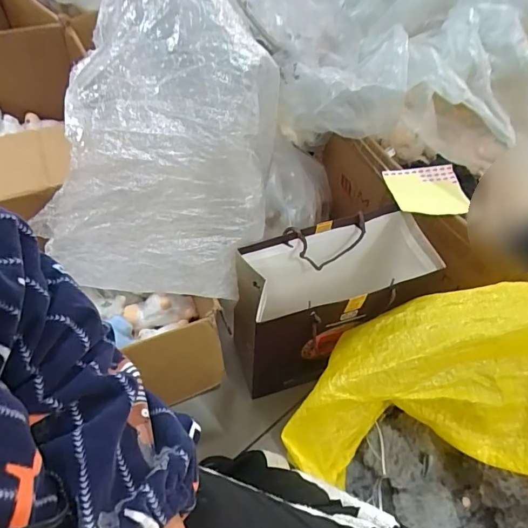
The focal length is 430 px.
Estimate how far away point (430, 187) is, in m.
0.692
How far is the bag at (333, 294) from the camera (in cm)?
69.6
